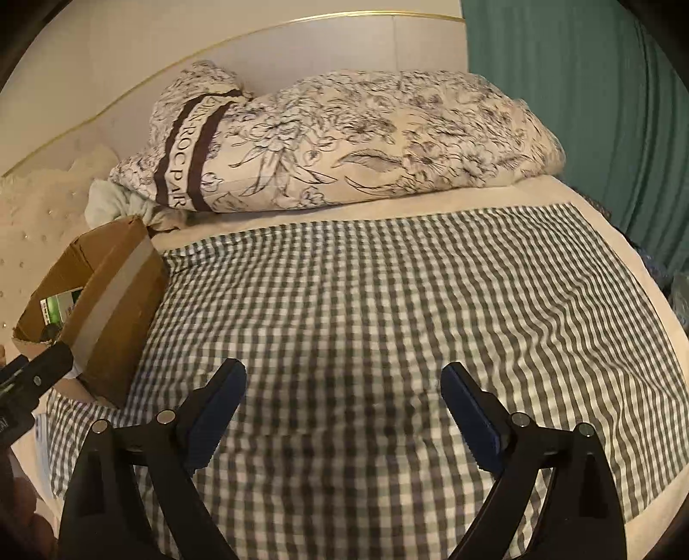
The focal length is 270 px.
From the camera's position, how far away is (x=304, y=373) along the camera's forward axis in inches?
10.53

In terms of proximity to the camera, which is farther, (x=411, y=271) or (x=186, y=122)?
(x=186, y=122)

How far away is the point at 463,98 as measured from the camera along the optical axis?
52.0 cm

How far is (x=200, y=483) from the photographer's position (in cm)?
17.9

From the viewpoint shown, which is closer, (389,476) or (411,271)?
(389,476)

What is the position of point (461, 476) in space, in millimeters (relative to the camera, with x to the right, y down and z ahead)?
(99, 159, 169)

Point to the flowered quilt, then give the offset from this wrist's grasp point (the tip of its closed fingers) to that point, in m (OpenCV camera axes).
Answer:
(366,138), offset (0.041, -0.328, 0.326)

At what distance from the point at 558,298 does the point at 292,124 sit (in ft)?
1.82

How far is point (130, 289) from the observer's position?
0.30 meters

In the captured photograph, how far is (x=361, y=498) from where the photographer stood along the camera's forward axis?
170mm

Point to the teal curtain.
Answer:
(581, 108)

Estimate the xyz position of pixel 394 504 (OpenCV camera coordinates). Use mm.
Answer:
(41, 176, 162)

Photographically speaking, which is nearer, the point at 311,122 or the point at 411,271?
the point at 411,271

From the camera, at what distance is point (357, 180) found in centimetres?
47.4

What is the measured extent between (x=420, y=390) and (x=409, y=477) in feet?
0.28

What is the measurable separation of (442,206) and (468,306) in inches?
10.20

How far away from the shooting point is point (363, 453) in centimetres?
19.9

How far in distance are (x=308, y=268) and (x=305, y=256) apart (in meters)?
0.03

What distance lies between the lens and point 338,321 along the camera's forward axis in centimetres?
31.4
